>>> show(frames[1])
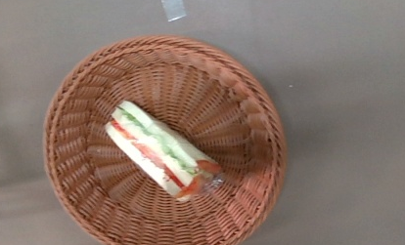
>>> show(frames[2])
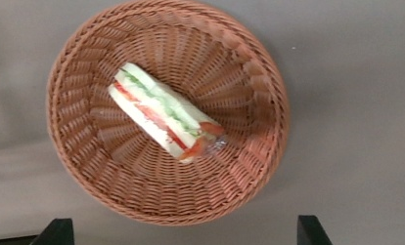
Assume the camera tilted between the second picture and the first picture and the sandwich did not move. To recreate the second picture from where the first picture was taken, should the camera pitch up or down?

Down.

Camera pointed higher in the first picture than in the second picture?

Yes.

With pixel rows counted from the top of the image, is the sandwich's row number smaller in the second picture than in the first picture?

Yes.

